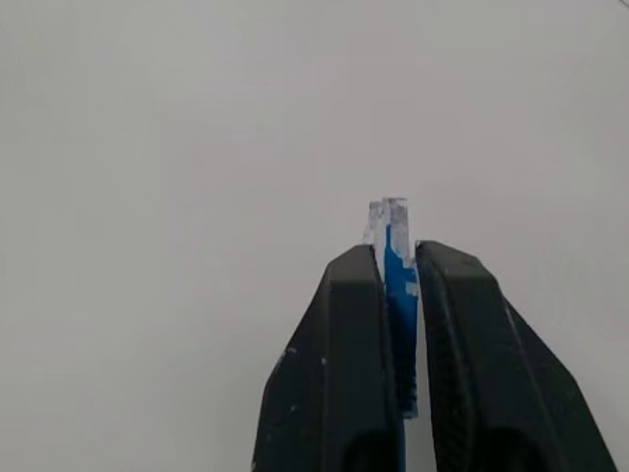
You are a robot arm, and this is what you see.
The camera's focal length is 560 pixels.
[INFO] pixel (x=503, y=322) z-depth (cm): 6.9
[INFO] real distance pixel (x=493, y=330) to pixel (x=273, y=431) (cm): 2.9
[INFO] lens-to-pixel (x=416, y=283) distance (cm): 8.5
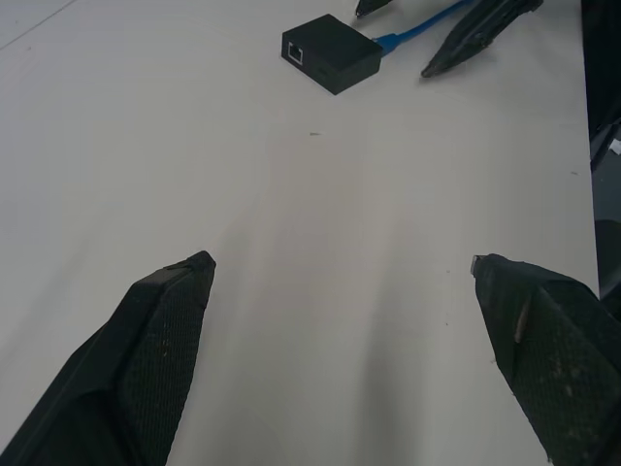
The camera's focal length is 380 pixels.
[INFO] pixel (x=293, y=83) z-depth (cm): 25.6
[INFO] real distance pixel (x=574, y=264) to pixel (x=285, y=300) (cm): 14.5
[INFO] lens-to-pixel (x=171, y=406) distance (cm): 7.3
